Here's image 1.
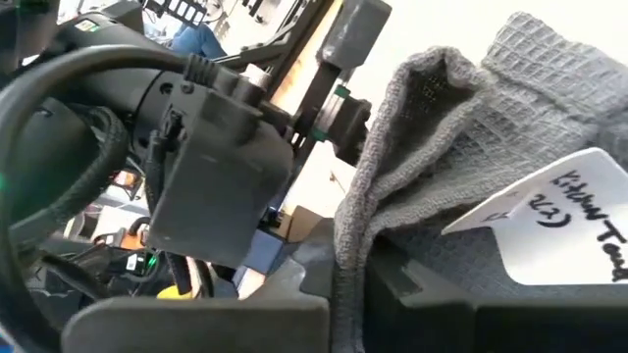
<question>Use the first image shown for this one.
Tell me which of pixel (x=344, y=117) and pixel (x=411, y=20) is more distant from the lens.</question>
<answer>Pixel (x=411, y=20).</answer>
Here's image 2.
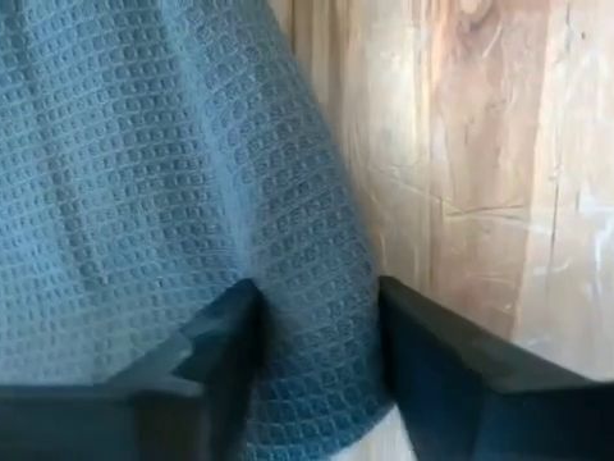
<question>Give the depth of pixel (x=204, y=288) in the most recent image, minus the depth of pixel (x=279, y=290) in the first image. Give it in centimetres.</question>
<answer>6.3 cm.</answer>
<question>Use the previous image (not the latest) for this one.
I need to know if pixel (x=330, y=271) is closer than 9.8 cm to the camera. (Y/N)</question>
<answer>Y.</answer>
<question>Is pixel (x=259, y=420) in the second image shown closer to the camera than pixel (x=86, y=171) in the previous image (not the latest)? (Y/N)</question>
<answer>Y.</answer>
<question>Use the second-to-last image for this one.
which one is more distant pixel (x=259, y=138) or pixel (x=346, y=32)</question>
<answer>Pixel (x=346, y=32).</answer>
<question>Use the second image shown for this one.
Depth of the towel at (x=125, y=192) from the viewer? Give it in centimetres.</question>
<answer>Approx. 12.2 cm.</answer>
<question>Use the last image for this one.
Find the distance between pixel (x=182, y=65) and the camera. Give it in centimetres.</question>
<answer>Approx. 11.6 cm.</answer>
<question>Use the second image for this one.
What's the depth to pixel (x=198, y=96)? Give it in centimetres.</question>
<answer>Approx. 11.4 cm.</answer>
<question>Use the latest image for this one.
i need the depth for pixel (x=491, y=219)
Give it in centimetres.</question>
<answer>Approx. 10.9 cm.</answer>
